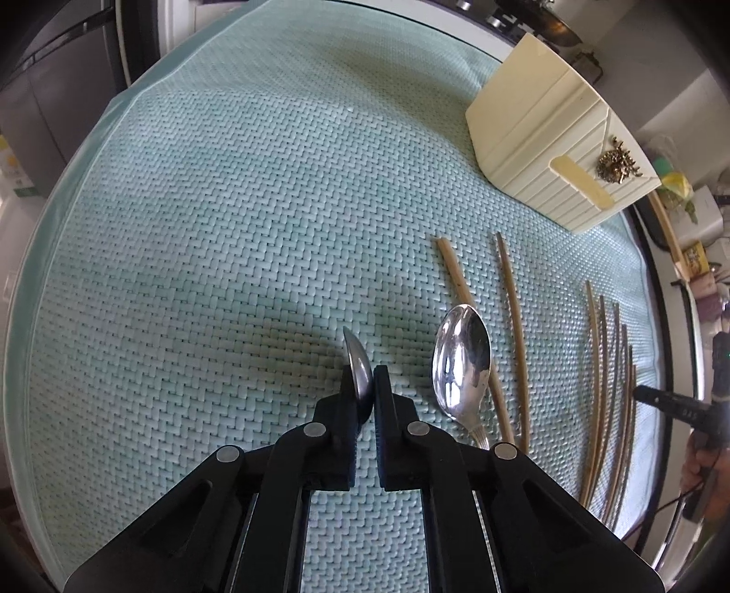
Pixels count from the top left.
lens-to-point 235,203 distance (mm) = 135
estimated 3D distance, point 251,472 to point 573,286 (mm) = 269
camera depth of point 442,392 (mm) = 120
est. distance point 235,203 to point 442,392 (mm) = 142
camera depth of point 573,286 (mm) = 203
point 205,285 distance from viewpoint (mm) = 119
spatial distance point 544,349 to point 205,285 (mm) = 214
